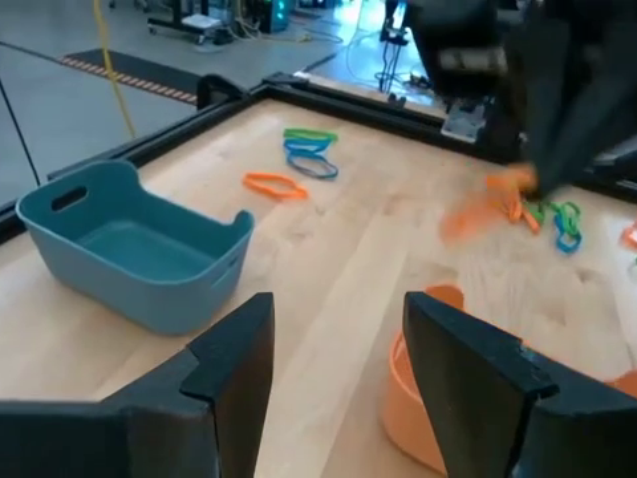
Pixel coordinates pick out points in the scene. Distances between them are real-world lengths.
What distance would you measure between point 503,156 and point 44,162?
2183 millimetres

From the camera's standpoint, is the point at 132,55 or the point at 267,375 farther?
the point at 132,55

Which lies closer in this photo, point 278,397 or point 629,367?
point 278,397

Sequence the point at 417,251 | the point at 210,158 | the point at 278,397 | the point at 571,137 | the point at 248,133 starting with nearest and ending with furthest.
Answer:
the point at 571,137, the point at 278,397, the point at 417,251, the point at 210,158, the point at 248,133

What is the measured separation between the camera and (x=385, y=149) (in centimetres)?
59.7

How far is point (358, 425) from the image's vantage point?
0.259 meters

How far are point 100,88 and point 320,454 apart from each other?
329.0 centimetres

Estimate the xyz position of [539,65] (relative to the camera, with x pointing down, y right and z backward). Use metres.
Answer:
(-0.081, 0.103, -0.204)

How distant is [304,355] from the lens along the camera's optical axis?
29.6 centimetres

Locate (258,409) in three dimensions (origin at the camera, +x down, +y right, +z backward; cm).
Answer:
(3.4, -1.2, -8.5)

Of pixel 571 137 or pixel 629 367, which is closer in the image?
pixel 571 137

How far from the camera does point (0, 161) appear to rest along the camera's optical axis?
201.6 cm

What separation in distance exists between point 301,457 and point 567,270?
330 mm

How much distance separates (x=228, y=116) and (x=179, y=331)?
0.403 metres

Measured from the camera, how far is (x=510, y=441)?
0.064 m

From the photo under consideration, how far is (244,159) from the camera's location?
514 millimetres

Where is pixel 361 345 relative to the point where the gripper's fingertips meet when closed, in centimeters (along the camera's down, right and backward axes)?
(5.7, 2.6, -20.1)

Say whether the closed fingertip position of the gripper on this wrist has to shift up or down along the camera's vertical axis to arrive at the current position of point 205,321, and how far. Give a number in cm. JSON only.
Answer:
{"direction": "down", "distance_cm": 3.8}

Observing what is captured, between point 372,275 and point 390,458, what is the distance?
162mm

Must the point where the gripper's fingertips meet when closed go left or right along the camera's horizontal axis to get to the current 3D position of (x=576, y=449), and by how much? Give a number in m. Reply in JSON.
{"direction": "right", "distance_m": 0.025}

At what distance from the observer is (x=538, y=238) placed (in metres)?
0.471

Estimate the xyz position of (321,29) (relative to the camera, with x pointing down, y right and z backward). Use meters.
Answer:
(-2.347, 0.032, -4.843)

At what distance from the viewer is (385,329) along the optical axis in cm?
32.8

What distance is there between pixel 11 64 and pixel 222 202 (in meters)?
3.622

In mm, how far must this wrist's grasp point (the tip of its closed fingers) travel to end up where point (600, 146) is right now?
158

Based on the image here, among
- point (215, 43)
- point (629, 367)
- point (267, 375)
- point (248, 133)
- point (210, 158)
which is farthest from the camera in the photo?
point (215, 43)

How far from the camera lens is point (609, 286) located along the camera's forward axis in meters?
0.420
